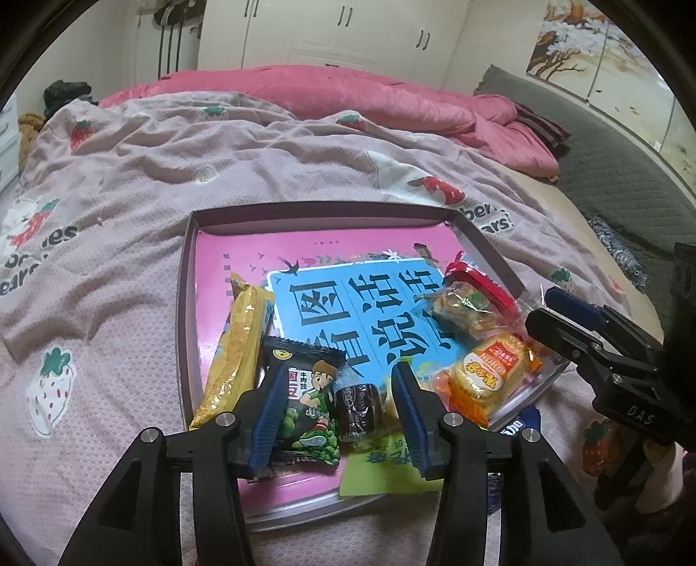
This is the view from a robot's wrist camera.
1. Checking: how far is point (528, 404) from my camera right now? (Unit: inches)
5.7 in
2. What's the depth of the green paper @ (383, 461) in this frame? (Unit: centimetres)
11.9 cm
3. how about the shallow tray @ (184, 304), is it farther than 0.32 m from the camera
no
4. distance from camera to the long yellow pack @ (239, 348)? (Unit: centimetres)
13.5 cm
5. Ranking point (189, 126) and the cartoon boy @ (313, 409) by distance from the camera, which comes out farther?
point (189, 126)
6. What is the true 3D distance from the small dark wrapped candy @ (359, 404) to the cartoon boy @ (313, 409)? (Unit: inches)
0.9 in
